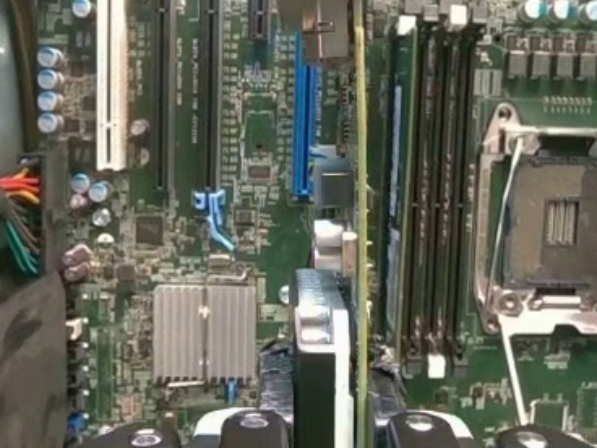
Depth-wise, of the gpu near column 323, row 364 and the spot at pixel column 463, row 245, the nearer is the gpu near column 323, row 364.
The distance separating the gpu near column 323, row 364 and the spot at pixel column 557, row 168 is roughly 195 millimeters.
Looking through the camera, the spot at pixel column 7, row 314 is about 210 millimeters away.
